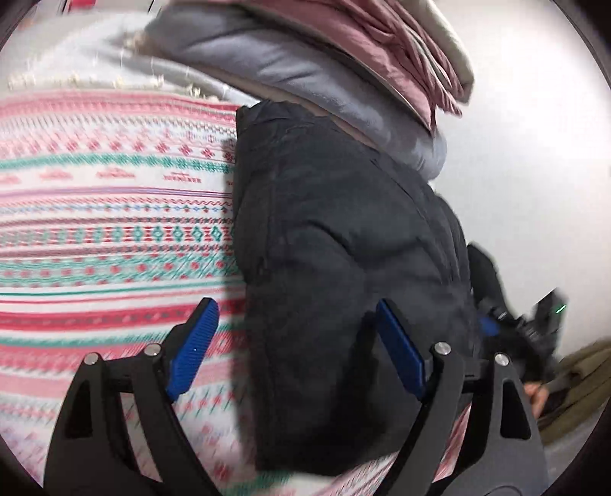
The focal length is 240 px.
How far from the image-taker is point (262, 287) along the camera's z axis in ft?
0.418

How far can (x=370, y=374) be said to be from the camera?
10.1 cm

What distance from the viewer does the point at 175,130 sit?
0.226 metres

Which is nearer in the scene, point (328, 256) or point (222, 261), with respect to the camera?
point (328, 256)

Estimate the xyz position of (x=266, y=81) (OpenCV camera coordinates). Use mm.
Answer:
(-62, -320, 379)

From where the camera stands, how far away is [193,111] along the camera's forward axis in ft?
0.869

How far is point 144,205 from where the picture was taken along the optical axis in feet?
0.526

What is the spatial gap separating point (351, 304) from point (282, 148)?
120mm

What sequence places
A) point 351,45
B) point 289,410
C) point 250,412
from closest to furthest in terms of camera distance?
1. point 289,410
2. point 250,412
3. point 351,45

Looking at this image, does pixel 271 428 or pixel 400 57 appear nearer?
pixel 271 428

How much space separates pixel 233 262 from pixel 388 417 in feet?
0.495

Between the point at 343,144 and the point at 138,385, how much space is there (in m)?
0.198

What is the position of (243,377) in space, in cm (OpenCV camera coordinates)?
(-3.6, 8.8, 13.5)

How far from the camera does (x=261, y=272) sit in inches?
5.12

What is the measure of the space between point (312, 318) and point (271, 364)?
32mm

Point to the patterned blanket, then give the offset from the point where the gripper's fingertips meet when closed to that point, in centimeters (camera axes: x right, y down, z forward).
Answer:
(107, 214), offset (-14.7, -5.8, 0.7)

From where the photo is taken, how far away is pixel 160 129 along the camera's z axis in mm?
215

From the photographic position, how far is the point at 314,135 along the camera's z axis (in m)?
0.176
